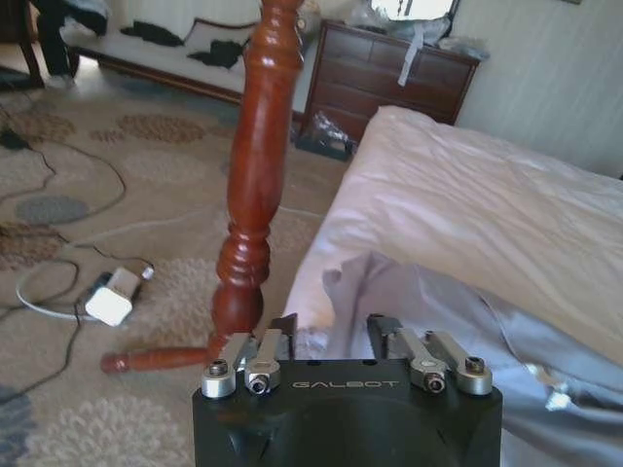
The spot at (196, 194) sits 6.4 ft from the camera.
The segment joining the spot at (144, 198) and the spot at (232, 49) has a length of 5.9 ft.
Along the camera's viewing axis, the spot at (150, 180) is 6.4 ft out.
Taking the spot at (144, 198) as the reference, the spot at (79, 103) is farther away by 3.0 ft.
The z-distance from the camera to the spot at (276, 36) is 1.8 ft.
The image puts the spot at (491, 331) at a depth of 1.0 ft.
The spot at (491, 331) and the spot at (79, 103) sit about 10.4 ft from each other.
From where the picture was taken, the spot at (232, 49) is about 9.9 ft away.
